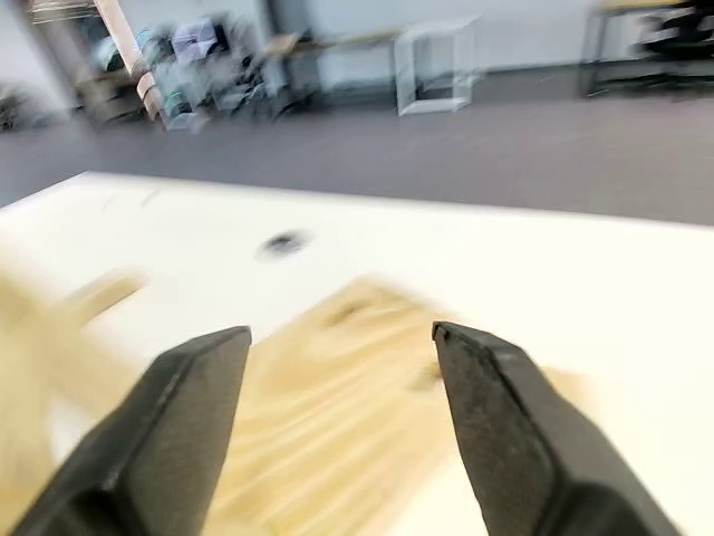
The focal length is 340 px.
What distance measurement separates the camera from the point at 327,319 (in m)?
0.295

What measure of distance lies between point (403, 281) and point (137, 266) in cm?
34.5

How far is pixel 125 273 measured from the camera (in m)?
0.426

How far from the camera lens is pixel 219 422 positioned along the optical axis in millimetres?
80

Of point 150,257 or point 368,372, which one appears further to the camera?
point 150,257

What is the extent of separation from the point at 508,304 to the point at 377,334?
106mm

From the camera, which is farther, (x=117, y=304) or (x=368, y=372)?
(x=117, y=304)

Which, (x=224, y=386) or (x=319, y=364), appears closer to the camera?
(x=224, y=386)

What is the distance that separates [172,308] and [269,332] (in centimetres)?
12.8

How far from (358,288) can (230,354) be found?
235 mm

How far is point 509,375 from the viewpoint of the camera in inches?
2.57

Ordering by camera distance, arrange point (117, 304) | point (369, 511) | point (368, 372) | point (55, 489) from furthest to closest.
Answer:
point (117, 304)
point (368, 372)
point (369, 511)
point (55, 489)

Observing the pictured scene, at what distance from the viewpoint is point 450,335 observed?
93mm

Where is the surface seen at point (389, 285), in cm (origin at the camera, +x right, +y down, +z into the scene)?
(3.2, -0.4, 31.2)

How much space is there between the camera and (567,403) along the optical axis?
6.1cm

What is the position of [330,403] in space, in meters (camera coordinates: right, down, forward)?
(-0.017, 0.078, 0.233)

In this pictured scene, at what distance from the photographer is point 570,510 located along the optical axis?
0.051 meters

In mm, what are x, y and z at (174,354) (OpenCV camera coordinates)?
(-39, 14, 73)

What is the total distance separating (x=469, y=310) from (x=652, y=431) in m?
0.127

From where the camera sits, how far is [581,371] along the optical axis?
0.221 m

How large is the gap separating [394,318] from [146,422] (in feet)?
0.776

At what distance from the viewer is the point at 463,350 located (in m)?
0.082

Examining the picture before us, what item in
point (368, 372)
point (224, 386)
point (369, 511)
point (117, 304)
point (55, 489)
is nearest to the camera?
point (55, 489)
